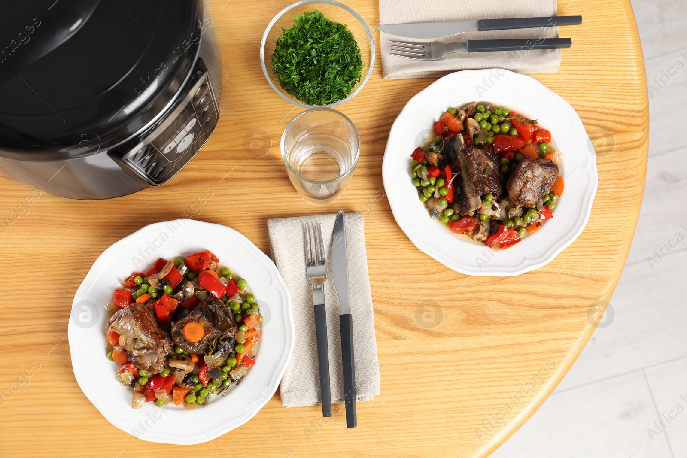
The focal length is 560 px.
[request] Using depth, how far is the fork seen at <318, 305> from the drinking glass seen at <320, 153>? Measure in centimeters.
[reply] Approximately 16.6 cm.
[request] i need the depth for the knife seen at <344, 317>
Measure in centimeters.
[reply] Approximately 56.5 cm.
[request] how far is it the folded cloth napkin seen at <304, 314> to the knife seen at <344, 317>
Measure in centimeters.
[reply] Approximately 4.4 cm.
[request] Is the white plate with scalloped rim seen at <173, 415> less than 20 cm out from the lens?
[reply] No.
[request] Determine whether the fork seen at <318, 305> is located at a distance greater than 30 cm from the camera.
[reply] Yes.
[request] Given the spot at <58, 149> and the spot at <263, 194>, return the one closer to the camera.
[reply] The spot at <58, 149>.
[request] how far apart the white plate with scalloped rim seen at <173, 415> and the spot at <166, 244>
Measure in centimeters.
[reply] Approximately 16.6 cm.
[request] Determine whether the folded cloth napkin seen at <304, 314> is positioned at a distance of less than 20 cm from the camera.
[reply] No.
